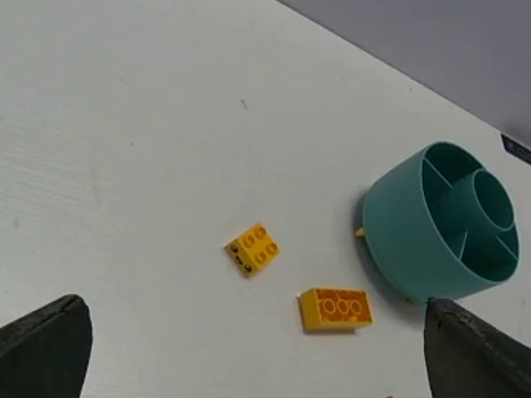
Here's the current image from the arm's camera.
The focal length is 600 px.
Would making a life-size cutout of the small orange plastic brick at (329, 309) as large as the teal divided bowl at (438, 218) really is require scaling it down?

No.

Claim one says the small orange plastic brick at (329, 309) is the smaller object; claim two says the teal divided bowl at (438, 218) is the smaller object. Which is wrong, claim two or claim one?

Claim two.

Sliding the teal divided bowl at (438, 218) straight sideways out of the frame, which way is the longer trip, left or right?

Left.

